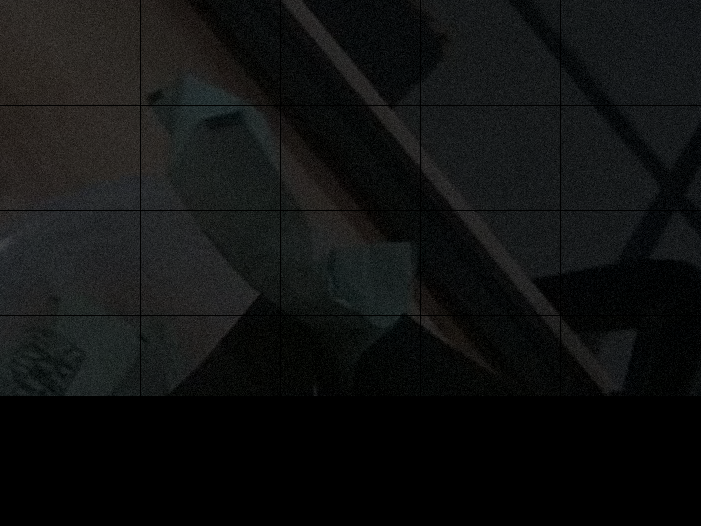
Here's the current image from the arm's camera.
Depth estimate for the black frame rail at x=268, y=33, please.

About 234 millimeters.

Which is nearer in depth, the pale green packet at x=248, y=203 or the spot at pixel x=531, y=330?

The pale green packet at x=248, y=203.

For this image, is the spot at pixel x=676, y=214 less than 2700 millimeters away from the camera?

Yes.

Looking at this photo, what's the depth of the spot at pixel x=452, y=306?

About 259 millimeters.

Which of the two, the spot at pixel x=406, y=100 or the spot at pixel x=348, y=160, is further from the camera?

The spot at pixel x=406, y=100.

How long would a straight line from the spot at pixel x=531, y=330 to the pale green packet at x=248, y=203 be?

About 210 millimeters.

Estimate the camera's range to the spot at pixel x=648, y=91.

About 1919 millimeters.

